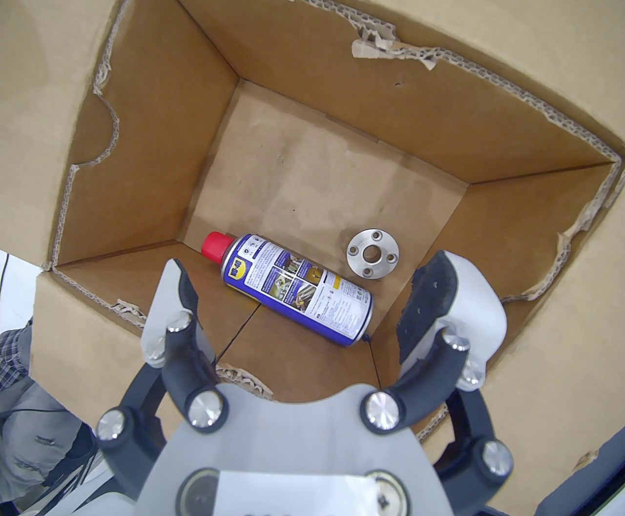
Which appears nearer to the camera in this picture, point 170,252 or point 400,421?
point 400,421

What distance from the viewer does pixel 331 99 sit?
0.214 m

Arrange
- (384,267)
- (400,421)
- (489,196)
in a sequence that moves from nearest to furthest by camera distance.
(400,421), (489,196), (384,267)

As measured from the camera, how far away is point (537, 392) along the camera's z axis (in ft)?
0.418

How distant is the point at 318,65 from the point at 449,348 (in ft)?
0.637

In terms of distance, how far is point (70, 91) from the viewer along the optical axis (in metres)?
0.132

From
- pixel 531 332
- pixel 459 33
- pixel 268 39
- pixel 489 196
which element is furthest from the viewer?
pixel 489 196

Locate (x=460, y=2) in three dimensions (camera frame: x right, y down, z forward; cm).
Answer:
(7.1, -11.5, 9.7)

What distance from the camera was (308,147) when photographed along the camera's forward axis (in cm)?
26.8

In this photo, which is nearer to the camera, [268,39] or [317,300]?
[268,39]

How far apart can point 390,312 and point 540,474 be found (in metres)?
0.178

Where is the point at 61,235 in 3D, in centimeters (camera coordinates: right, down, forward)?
(-18.4, -0.9, 16.0)

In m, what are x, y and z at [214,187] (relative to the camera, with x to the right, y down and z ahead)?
(-0.120, -0.075, 0.290)

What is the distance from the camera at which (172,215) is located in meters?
0.274

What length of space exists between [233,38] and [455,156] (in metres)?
0.212

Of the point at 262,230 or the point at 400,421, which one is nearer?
the point at 400,421

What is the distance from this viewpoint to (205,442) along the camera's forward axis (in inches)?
2.00

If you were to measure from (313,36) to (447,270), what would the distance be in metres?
0.156

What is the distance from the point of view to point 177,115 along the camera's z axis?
209mm

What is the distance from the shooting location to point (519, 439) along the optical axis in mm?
134

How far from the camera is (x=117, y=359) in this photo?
160 mm

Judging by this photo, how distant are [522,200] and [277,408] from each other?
21.2 centimetres

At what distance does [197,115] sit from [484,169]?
28.1cm
